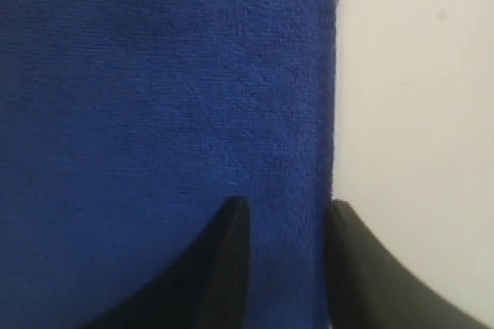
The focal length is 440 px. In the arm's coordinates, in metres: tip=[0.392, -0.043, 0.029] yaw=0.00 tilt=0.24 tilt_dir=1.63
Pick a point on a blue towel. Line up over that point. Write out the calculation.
Blue towel: at (163, 54)
Going straight down, the gripper lands at: (284, 213)
Gap right in the picture ≈ -0.038 m
Gap up in the picture ≈ 0.048 m
Picture right, in the arm's axes = (cos(yaw), sin(yaw)) = (cos(0.00), sin(0.00)) = (1.000, 0.000)
Picture up, in the arm's axes = (-sin(yaw), cos(yaw)) = (0.000, 1.000)
Move = gap right * picture right + gap up * picture up = -0.038 * (1.000, 0.000) + 0.048 * (0.000, 1.000) = (-0.038, 0.048) m
Target = tip + move = (0.392, -0.043) + (-0.038, 0.048) = (0.354, 0.005) m
Length of the move = sqrt((-0.038)^2 + 0.048^2) = 0.061 m
Lined up before the move (within 0.02 m)? 0.061 >= 0.02, so no
